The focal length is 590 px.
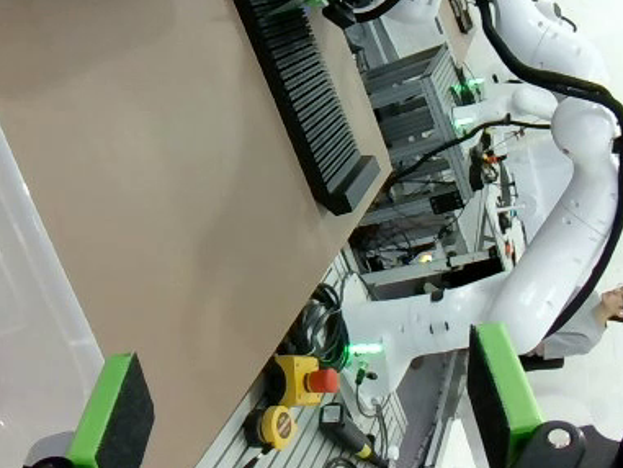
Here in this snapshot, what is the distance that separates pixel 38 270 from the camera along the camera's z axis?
0.30 meters

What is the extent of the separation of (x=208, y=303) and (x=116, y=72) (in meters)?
0.24

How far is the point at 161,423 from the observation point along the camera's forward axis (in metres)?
0.49

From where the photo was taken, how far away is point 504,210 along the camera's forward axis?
2.80m

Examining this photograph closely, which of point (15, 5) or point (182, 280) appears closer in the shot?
point (15, 5)

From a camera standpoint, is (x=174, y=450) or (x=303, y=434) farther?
(x=303, y=434)

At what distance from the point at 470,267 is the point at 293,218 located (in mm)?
2429

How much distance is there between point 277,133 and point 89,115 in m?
0.34

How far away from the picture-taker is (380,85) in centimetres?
289.7

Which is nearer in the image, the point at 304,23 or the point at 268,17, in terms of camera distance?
the point at 268,17

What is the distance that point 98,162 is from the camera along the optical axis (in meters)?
0.49

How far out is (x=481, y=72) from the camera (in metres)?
3.23

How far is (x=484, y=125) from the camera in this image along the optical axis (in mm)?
2622

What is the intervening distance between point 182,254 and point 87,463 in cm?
47.5

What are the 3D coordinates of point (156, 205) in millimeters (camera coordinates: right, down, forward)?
(-147, -26, 548)

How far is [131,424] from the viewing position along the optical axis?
123 millimetres

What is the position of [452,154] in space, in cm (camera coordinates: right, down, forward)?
(61.8, -33.8, 253.1)

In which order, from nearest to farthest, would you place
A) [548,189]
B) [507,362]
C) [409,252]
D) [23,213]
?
[507,362]
[23,213]
[548,189]
[409,252]

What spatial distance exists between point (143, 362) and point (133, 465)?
0.39m

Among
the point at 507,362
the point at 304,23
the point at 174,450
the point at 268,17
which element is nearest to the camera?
the point at 507,362

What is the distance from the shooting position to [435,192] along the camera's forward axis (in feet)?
8.83

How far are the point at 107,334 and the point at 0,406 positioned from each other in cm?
11.9

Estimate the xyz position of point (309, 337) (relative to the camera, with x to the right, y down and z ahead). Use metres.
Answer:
(-0.001, 0.177, 1.002)
